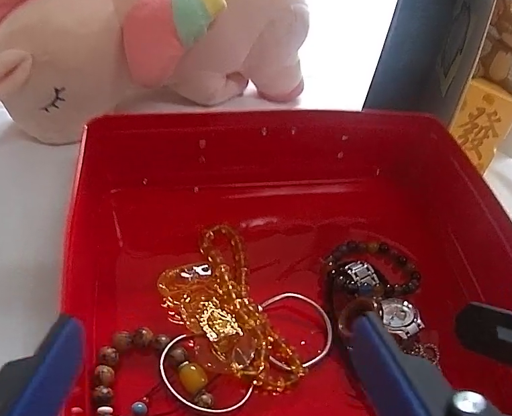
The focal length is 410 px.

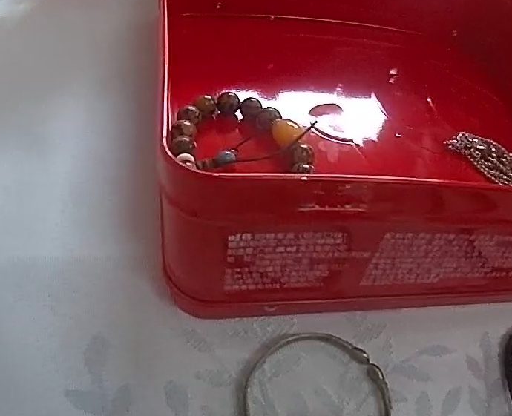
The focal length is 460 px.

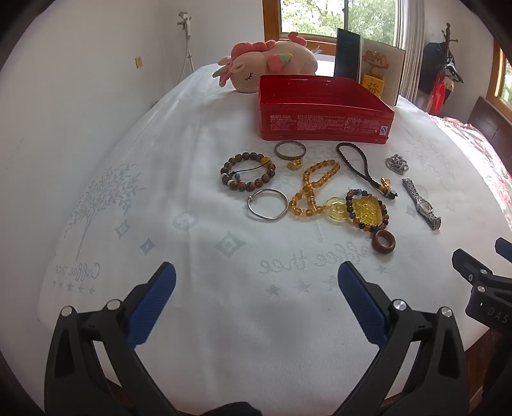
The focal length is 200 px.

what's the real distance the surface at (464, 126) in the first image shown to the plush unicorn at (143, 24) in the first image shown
About 28.4 cm.
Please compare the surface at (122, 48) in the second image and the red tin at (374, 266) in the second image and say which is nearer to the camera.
I'd say the red tin at (374, 266) in the second image.
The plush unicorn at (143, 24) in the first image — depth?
Roughly 24.6 cm from the viewpoint.
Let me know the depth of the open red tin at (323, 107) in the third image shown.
The camera is 26.8 cm from the open red tin at (323, 107) in the third image shown.
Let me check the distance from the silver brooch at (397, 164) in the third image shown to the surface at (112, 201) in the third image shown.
48.8 cm or so.
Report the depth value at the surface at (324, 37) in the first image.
Roughly 51.5 cm from the viewpoint.
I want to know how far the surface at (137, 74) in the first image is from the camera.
Roughly 25.3 cm.
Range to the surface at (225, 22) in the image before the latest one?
The surface at (225, 22) in the image before the latest one sits about 29.1 cm away.
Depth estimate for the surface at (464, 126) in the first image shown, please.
Estimated at 34.0 cm.
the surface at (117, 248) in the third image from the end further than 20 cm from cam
Yes.
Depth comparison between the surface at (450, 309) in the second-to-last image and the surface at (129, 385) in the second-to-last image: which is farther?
The surface at (450, 309) in the second-to-last image is further.
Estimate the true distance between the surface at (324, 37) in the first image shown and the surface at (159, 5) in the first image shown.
~32.3 cm
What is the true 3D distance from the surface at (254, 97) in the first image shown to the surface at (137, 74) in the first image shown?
Approximately 15.7 cm.
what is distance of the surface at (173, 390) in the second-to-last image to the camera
The camera is 13.4 cm from the surface at (173, 390) in the second-to-last image.
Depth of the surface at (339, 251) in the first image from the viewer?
I'd estimate 26.8 cm.
